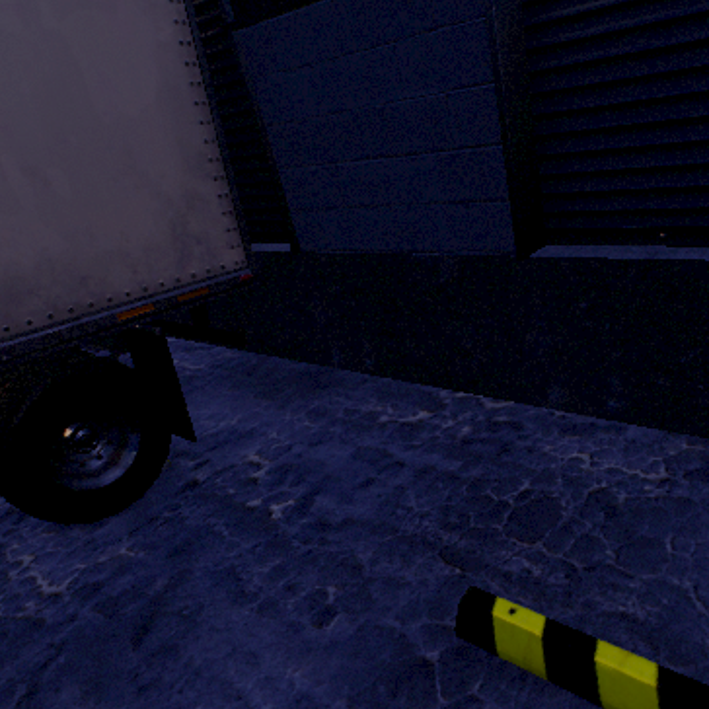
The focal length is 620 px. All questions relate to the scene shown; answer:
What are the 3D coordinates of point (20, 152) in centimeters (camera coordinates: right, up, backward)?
(-182, 110, -376)

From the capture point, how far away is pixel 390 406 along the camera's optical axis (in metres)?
5.11

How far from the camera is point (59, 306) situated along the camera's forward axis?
13.0 ft

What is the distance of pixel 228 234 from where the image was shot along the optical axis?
470 cm

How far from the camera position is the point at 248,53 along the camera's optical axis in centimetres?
438

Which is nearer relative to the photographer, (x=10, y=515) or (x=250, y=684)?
(x=250, y=684)

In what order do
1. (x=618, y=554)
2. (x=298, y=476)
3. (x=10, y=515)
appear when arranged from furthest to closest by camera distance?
(x=10, y=515), (x=298, y=476), (x=618, y=554)

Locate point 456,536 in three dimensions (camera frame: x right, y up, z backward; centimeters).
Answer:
(58, -101, -335)

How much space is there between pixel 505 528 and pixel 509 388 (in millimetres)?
1024

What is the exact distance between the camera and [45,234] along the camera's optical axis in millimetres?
3885

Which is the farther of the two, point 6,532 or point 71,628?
point 6,532

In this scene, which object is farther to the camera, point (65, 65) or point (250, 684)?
point (65, 65)

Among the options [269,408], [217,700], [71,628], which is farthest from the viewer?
[269,408]

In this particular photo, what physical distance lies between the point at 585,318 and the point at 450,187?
1.09m

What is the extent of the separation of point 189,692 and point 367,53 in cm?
343

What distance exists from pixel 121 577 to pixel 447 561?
74.0 inches

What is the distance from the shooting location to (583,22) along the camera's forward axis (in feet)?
9.74

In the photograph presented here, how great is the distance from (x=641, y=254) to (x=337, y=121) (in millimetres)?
2080

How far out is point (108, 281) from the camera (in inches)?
163

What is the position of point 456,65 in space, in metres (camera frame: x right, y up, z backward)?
(0.55, 1.51, -3.31)

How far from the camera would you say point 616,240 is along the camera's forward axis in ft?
10.8

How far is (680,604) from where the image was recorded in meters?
2.56

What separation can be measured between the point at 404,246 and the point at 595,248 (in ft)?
4.16
